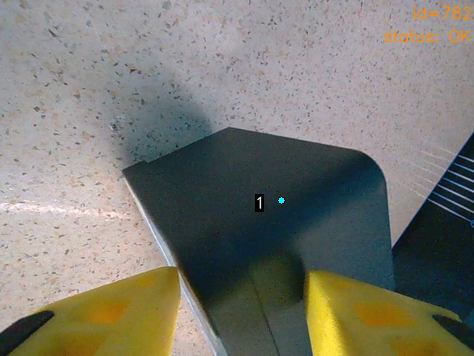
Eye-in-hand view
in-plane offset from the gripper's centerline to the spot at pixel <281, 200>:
Right by 1.3 cm and up by 2.3 cm.
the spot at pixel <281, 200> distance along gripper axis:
1.5 cm.
